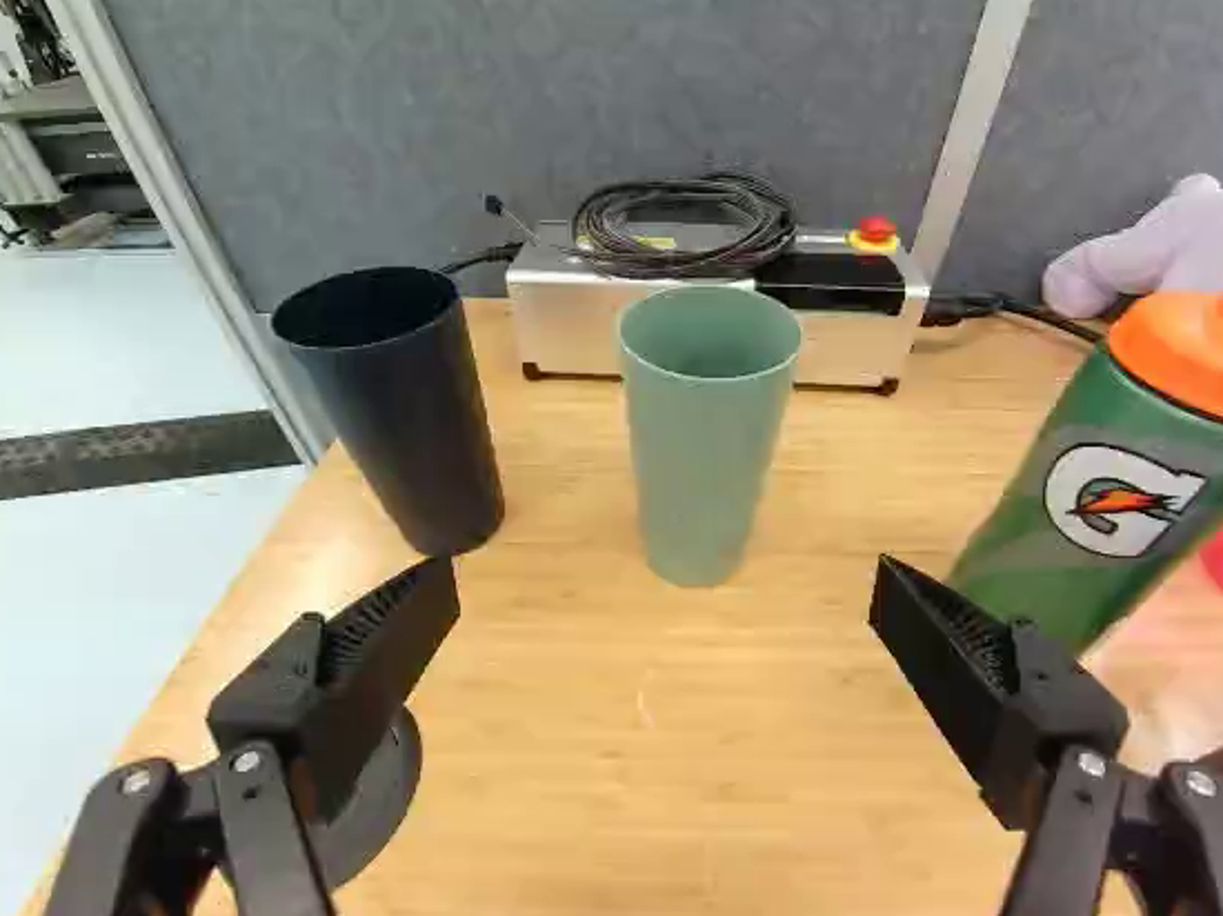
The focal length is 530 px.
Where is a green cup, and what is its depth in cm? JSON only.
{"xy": [708, 347], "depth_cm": 30.8}
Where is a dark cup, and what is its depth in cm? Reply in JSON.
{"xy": [368, 374], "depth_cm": 24.5}
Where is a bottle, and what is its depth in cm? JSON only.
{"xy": [1204, 390], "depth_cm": 17.7}
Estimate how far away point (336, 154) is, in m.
0.563
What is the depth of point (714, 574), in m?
0.332
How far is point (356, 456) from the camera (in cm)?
29.0
